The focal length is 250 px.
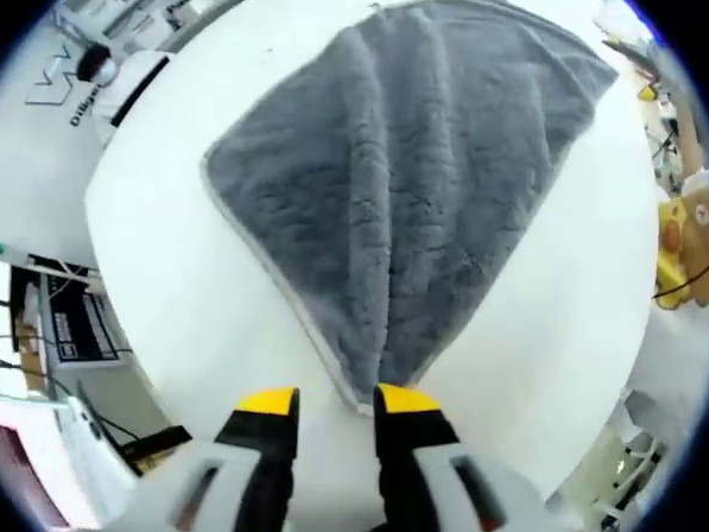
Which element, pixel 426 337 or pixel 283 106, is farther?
pixel 283 106

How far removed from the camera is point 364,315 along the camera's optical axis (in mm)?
142

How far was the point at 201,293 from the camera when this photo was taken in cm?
17.6

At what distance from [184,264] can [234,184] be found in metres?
0.083

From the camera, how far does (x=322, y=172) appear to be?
0.517 ft

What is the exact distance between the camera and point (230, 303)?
0.171m

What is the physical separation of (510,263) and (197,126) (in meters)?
0.311

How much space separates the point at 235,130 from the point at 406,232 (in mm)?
170

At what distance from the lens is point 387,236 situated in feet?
0.475

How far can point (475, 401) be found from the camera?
5.39 inches

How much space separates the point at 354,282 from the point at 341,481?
0.528 feet

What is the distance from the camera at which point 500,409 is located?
13.3 centimetres

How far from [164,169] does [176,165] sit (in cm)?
2.3

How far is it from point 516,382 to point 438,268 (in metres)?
0.101

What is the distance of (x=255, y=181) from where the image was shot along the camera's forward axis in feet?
0.545

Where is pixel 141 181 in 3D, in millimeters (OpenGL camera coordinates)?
(-255, 106, -208)

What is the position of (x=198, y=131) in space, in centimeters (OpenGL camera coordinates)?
(-16.0, 14.3, -19.6)

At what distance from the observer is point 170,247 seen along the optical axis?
0.187 meters

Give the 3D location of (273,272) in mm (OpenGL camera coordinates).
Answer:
(-54, -4, -161)

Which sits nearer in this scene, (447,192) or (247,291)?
(447,192)
